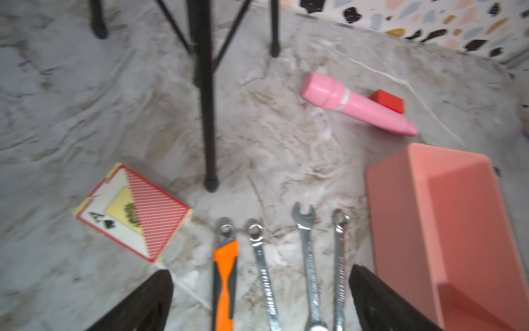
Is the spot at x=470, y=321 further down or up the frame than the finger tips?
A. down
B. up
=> A
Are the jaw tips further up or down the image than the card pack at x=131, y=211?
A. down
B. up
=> A
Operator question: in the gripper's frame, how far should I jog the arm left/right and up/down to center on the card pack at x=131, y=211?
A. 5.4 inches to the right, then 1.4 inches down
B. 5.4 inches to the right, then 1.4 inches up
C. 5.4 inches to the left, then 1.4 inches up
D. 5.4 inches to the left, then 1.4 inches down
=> D
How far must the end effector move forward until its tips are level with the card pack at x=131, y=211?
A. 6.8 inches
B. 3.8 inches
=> B
